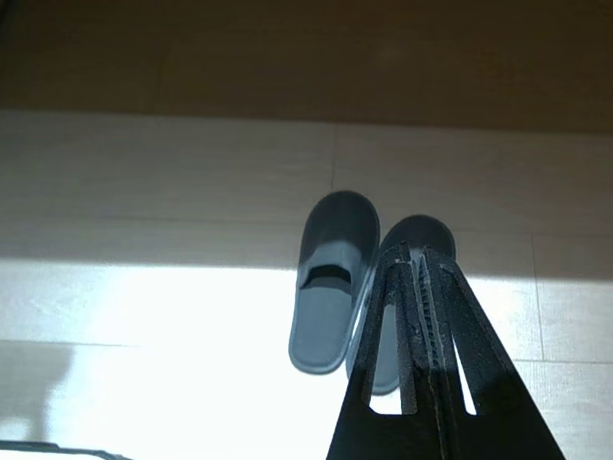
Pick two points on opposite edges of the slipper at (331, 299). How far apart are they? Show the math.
True span ≈ 26.8 cm
Edge pixels: (321, 373), (347, 191)
Apparent span = √((347 − 321)² + (373 − 191)²) = 184 px
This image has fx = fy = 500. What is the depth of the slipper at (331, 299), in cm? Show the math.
Distance from the camera = focal length × true span / apparent span = 500 × 26.8 / 184 = 72.8 cm
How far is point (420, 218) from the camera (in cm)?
74.2
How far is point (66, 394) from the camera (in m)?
0.65
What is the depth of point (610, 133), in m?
0.84
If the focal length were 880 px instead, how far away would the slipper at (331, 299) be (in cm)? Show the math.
Distance from the camera = focal length × true span / apparent span = 880 × 26.8 / 184 = 128.2 cm
